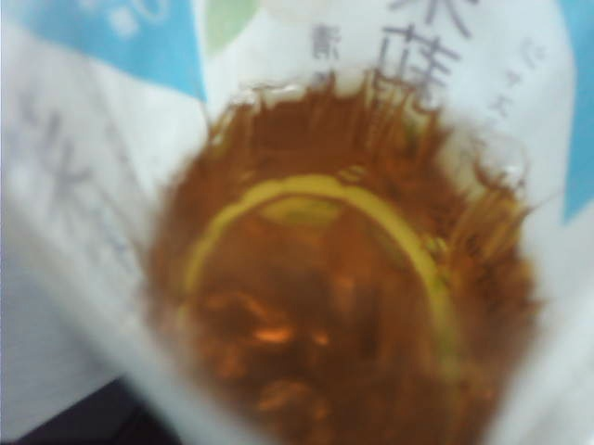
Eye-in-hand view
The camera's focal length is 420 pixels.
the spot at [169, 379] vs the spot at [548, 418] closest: The spot at [169, 379].
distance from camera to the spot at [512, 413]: 7.2 cm.
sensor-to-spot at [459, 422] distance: 7.6 cm.
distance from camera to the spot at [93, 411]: 7.5 cm.
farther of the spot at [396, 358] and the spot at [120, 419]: The spot at [396, 358].
